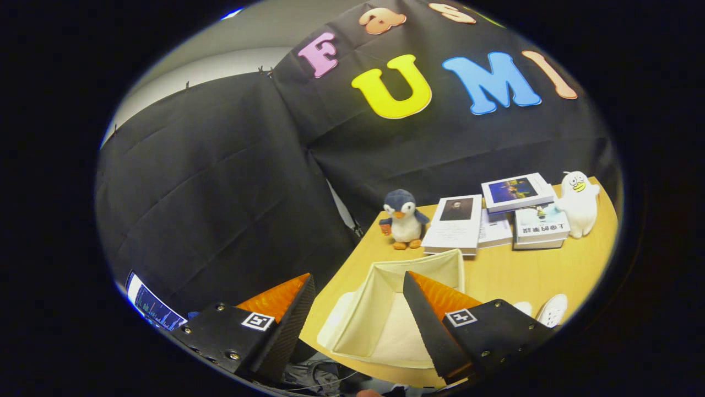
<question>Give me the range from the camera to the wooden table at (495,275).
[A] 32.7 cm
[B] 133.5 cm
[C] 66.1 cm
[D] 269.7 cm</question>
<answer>[A]</answer>
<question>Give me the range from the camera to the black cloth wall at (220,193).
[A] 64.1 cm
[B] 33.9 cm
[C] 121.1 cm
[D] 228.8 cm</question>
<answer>[A]</answer>
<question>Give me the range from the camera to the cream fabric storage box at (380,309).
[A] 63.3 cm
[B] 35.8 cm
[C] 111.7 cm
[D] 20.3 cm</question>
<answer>[B]</answer>
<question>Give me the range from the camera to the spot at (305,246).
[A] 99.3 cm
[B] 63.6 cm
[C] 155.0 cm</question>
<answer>[A]</answer>
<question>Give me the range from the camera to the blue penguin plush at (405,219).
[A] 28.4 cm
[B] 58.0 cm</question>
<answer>[B]</answer>
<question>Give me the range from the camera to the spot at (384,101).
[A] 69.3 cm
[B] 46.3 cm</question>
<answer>[A]</answer>
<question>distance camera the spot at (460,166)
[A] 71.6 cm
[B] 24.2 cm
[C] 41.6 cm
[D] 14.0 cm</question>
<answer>[A]</answer>
